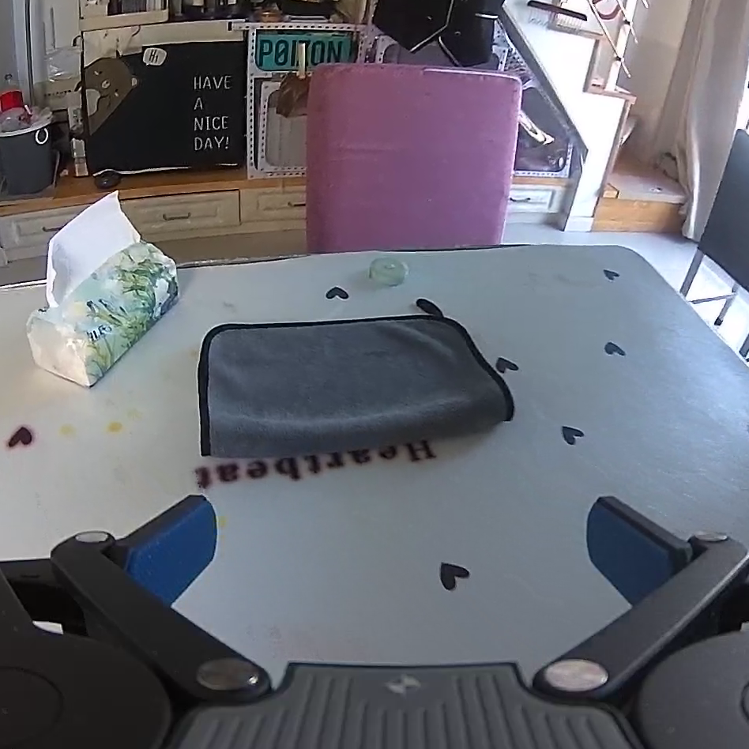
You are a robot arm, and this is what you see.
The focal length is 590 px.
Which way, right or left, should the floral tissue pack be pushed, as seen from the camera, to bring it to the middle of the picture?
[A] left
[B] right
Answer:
B
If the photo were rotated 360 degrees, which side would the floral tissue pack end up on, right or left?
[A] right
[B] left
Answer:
B
